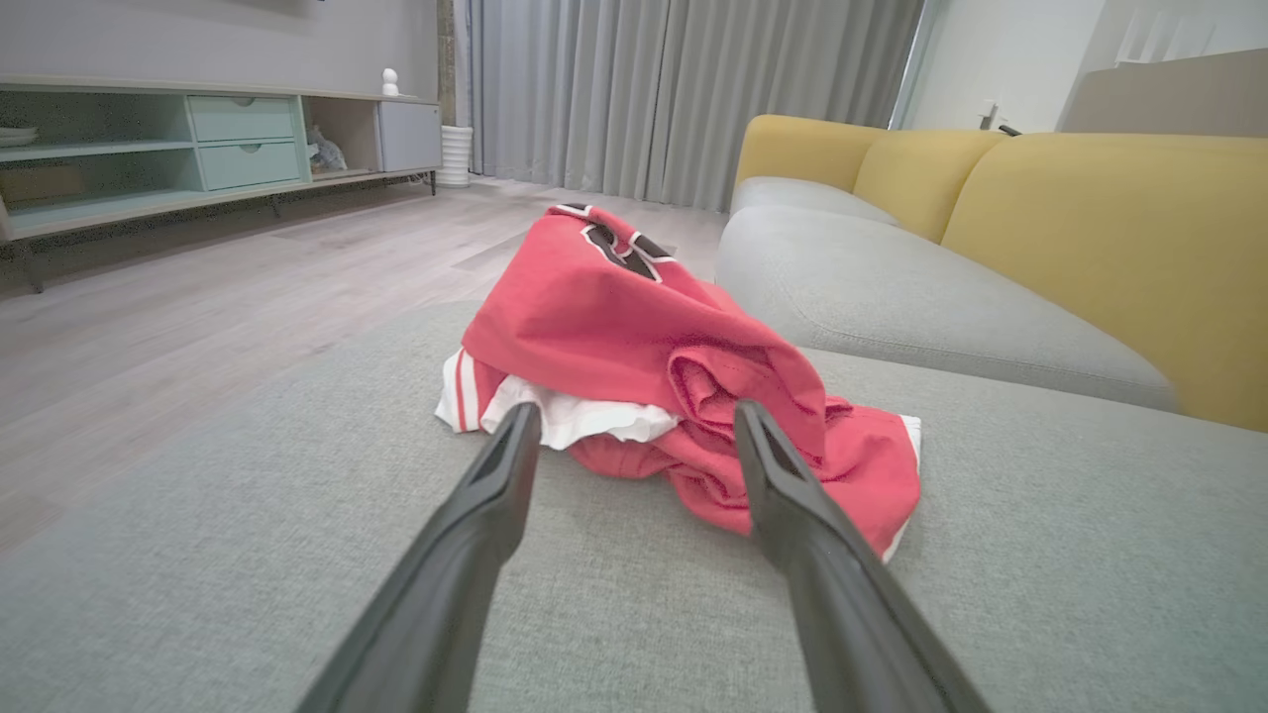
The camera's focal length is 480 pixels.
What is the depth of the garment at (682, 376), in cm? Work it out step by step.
Actual span ≈ 24.0 cm
Opposite edges: (483, 304), (919, 462)
Apparent span = sqrt((919 - 483)^2 + (462 - 304)^2) = 464 px
Depth = focal length * actual span / apparent span = 480 * 24.0 / 464 = 24.8 cm
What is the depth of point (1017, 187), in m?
1.153
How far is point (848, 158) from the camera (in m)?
2.462
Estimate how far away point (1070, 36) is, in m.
1.463
